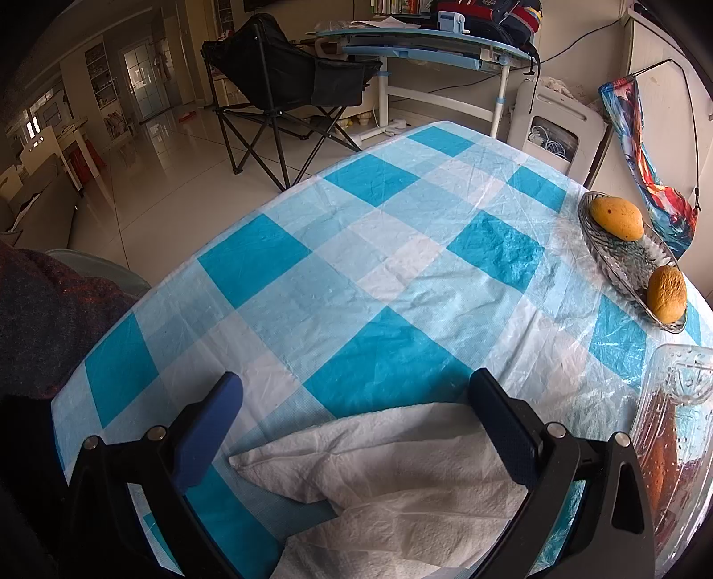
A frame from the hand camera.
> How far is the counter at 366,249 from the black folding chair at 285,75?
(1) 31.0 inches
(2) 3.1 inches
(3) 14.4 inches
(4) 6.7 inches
(1)
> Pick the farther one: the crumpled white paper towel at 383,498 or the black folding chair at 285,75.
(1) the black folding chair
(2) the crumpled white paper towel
(1)
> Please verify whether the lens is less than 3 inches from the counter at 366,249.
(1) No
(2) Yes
(1)
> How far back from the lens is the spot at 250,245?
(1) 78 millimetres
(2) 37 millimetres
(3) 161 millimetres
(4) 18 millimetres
(3)
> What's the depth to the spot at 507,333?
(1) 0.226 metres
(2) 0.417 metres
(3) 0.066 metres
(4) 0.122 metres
(4)
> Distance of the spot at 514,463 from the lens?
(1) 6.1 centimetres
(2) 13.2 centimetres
(1)
